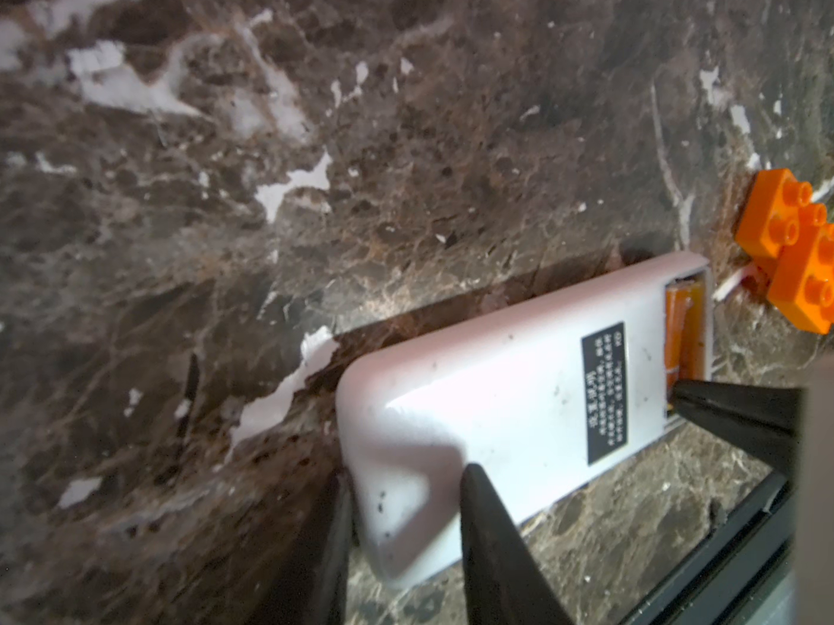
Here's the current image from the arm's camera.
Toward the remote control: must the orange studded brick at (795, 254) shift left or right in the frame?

left

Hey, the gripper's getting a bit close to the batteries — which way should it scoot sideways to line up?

right

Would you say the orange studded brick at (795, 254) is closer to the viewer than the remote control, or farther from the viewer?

farther

